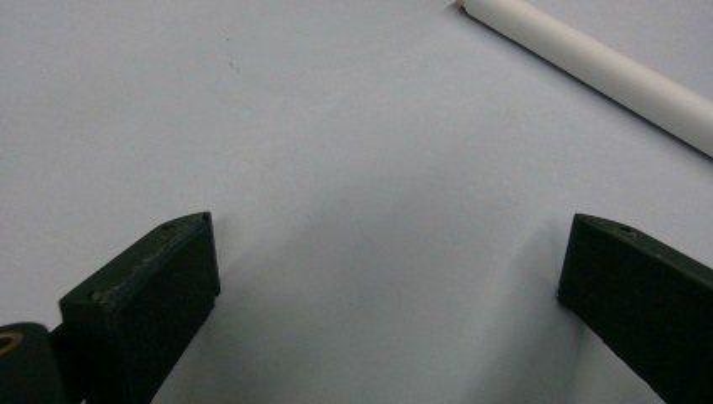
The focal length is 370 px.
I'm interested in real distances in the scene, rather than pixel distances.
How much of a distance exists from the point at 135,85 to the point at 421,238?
12.0 cm

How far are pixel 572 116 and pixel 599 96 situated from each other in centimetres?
1.5

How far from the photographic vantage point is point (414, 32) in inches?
5.80

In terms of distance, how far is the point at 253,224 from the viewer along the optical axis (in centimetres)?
11.1

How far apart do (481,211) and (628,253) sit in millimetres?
44

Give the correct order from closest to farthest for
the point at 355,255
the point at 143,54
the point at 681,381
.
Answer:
the point at 681,381 → the point at 355,255 → the point at 143,54

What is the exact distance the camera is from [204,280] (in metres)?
0.081

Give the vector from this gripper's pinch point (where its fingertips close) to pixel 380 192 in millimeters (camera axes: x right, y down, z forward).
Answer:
(-2, -10, 2)

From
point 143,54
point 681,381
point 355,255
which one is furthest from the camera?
point 143,54

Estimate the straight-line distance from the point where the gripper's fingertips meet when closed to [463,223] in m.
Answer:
0.023

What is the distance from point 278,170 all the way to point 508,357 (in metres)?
0.086

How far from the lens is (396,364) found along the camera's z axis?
9.4cm

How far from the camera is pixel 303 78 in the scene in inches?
5.40

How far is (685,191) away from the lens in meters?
0.115

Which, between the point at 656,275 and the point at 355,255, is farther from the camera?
the point at 355,255

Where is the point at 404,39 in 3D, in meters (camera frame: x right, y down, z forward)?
(0.019, -0.065, 0.146)

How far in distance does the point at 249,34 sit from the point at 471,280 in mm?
126

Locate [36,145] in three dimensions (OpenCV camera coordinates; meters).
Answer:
(-0.111, -0.020, 0.125)

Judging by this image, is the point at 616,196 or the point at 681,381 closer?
the point at 681,381

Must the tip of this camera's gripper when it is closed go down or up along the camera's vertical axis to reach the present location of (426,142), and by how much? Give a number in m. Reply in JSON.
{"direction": "up", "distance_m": 0.028}

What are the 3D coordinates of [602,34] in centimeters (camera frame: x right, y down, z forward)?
(9.9, -6.7, 14.5)

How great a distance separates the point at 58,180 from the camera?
0.389 ft

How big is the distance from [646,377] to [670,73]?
121 mm

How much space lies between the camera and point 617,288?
75 millimetres

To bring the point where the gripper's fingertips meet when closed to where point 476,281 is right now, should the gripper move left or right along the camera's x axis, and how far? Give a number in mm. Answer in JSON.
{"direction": "right", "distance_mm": 24}

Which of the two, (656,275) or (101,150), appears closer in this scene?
(656,275)

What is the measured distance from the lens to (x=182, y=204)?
0.376ft
